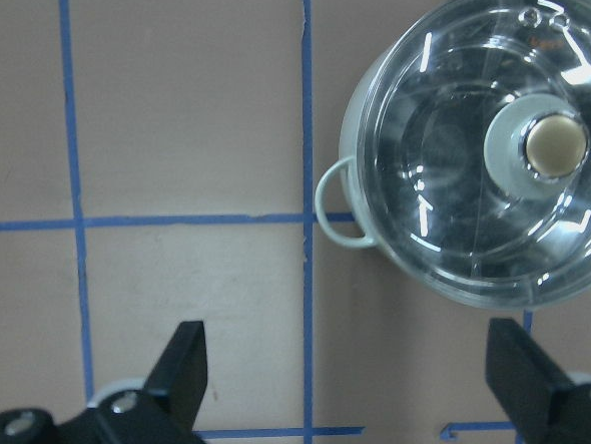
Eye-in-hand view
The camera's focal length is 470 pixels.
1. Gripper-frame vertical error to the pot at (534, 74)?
It's 4.2 in up.
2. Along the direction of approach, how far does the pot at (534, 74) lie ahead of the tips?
Looks like 10.4 in.
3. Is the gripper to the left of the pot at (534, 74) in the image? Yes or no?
Yes
